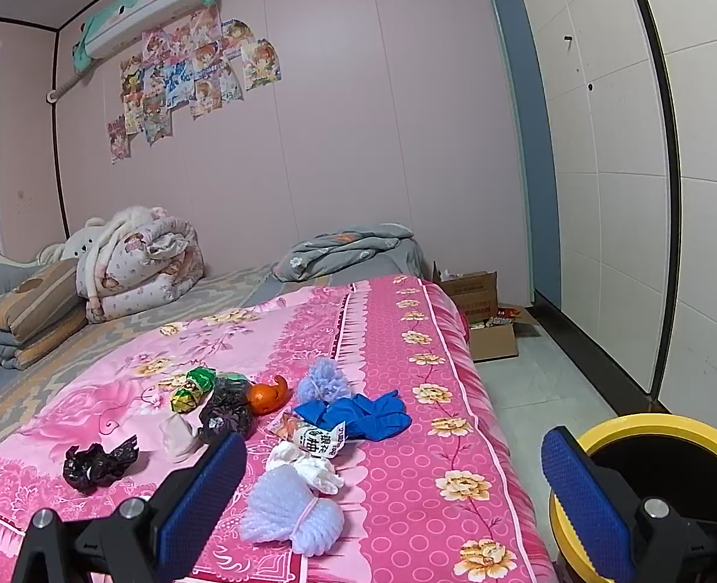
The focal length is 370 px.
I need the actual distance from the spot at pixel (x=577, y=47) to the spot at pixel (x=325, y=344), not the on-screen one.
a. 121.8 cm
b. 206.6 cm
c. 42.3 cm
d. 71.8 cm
a

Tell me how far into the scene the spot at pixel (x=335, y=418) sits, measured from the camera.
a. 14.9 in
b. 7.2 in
a

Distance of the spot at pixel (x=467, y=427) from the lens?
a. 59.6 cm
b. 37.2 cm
b

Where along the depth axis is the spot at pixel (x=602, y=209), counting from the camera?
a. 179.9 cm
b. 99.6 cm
b

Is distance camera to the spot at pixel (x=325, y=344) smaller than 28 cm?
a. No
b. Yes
a

